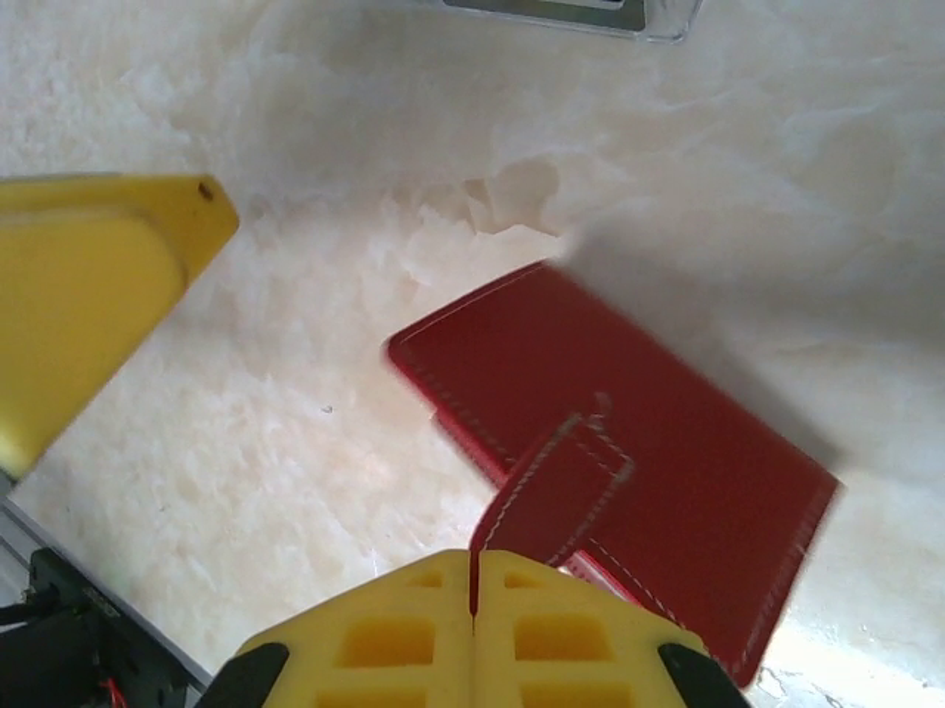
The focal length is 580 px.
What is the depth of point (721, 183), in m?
0.174
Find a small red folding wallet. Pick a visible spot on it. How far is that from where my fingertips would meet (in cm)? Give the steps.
Where the fingertips would meet: pixel (476, 579), depth ≈ 9.3 cm
Small red folding wallet: pixel (677, 502), depth ≈ 13.0 cm
Forward = object depth − fingertip depth = 13.0 − 9.3 = 3.7 cm
Right of the fingertips ≈ 4.5 cm
Down from the fingertips ≈ -0.3 cm
Distance = √(forward² + right² + down²) = √(3.7² + 4.5² + (-0.3)²) = 5.8 cm
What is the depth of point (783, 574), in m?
0.126
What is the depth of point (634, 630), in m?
0.066
